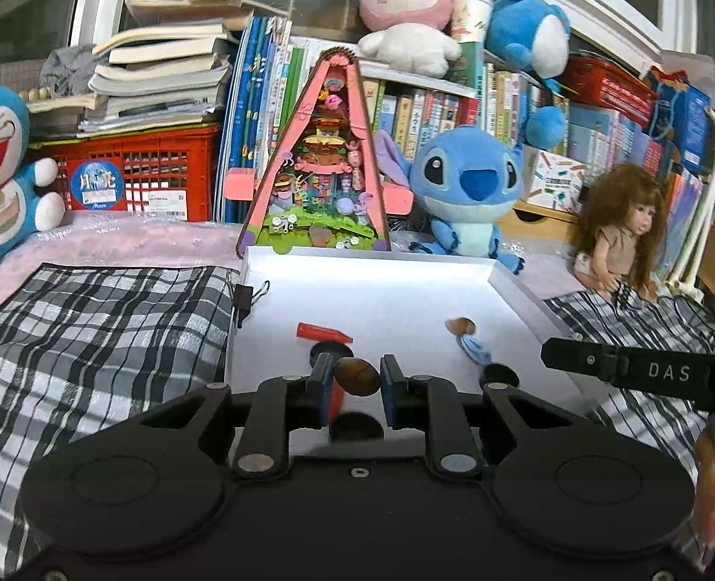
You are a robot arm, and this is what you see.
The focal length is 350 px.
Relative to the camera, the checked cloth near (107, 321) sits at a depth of 246 millimetres.
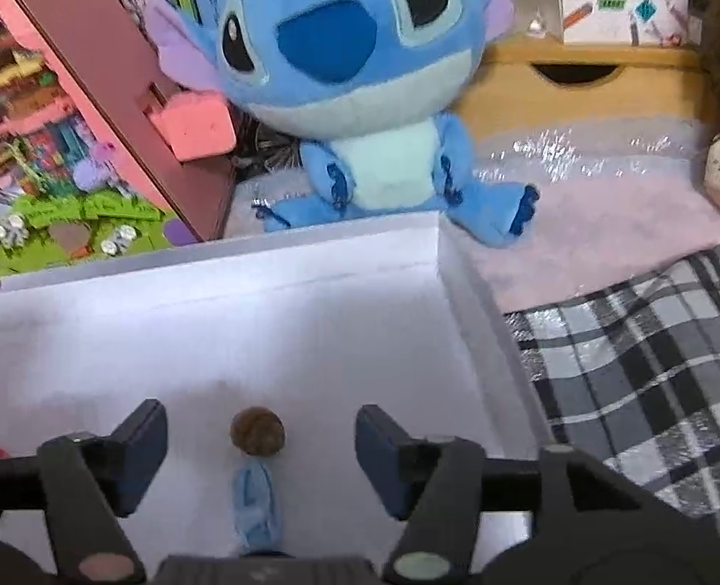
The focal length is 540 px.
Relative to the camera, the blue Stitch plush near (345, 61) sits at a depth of 234 millimetres.
